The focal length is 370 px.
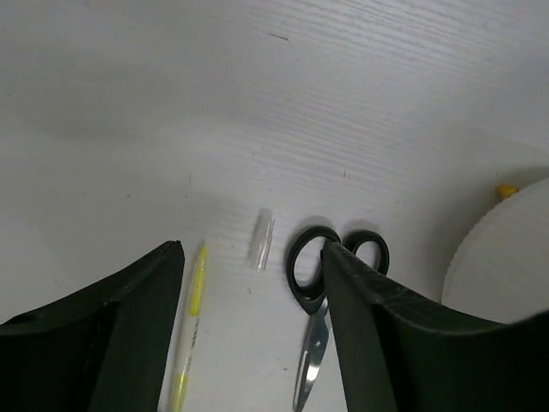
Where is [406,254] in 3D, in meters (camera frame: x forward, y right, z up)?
(0.238, 0.085, -0.031)

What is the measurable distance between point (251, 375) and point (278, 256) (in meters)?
0.098

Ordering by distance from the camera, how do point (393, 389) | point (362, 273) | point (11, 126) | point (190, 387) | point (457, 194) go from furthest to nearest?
point (190, 387)
point (457, 194)
point (11, 126)
point (362, 273)
point (393, 389)

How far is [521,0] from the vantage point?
0.188 meters

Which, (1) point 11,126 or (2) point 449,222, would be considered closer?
(1) point 11,126

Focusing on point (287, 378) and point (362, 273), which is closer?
point (362, 273)

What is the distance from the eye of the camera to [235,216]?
0.212 metres

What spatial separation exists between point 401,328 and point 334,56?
0.155 meters

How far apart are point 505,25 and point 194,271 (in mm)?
215

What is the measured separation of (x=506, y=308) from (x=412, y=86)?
0.394ft

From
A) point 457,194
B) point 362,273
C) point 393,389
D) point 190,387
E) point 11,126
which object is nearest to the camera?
point 393,389

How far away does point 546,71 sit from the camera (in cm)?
20.4

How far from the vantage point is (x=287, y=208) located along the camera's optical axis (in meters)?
0.214

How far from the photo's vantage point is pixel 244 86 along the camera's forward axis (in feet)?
0.608

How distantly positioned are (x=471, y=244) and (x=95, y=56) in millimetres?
220

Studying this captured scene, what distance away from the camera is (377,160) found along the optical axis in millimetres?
210

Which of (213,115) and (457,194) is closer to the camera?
(213,115)

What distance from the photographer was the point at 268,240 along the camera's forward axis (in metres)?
0.220

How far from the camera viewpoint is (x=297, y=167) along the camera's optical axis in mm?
205

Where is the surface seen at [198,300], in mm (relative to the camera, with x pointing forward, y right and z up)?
(229, -47, -59)

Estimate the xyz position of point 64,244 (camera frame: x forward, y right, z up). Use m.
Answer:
(0.204, -0.118, -0.021)

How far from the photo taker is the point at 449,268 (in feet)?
0.742

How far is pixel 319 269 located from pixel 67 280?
15.1cm
